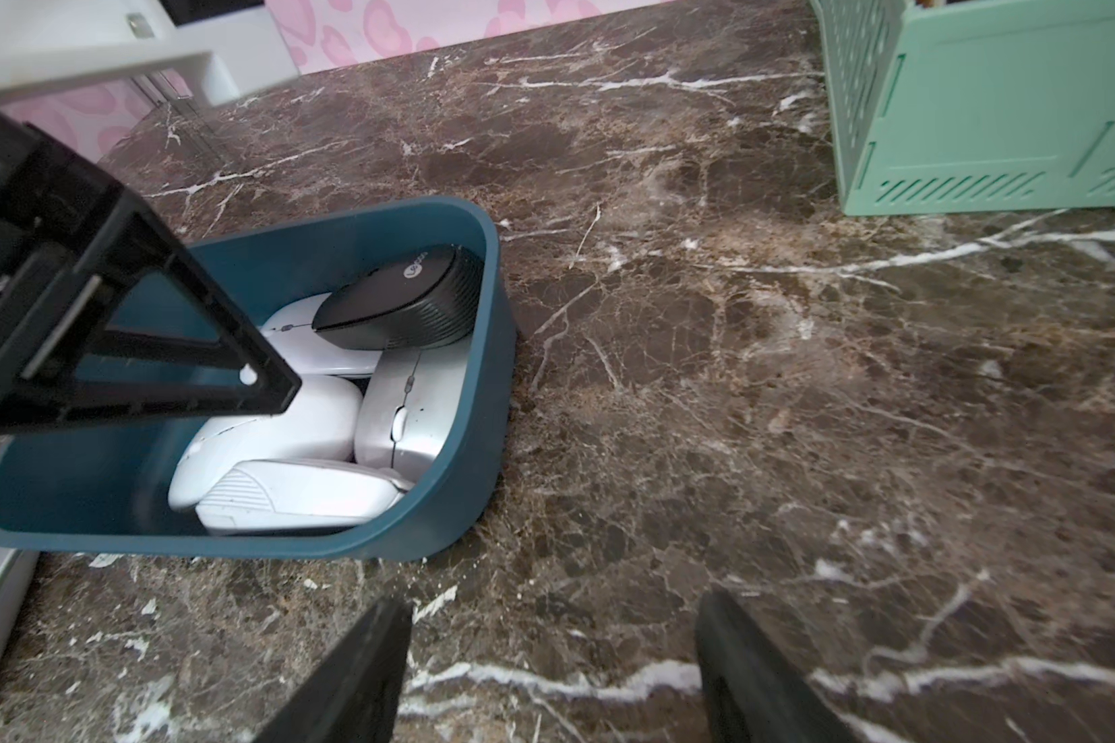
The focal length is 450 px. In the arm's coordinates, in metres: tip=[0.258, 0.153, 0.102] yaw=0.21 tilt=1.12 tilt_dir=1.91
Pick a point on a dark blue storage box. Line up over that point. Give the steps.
Dark blue storage box: at (75, 490)
Spot straight below the gripper: (613, 667)
Error right in the picture: about -0.264 m
Error up in the picture: about 0.072 m
Picture right, in the arm's axes = (cos(yaw), sin(yaw)) = (cos(0.21), sin(0.21)) = (0.978, 0.208)
Picture up, in the arm's axes = (-sin(yaw), cos(yaw)) = (-0.208, 0.978)
Move = error right * picture right + error up * picture up = -0.264 * (0.978, 0.208) + 0.072 * (-0.208, 0.978) = (-0.273, 0.016) m
New position = tip + move = (0.258, 0.153) + (-0.273, 0.016) = (-0.015, 0.169) m
Length of the move = sqrt((-0.273)^2 + 0.016^2) = 0.273 m
Lined up already (within 0.02 m)? 0.273 >= 0.02, so no
